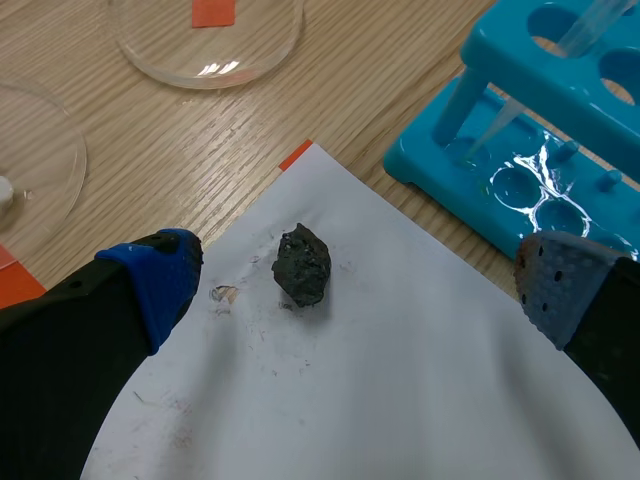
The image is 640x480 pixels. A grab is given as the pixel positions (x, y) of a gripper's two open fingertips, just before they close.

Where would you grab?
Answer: [[246, 257], [356, 280]]

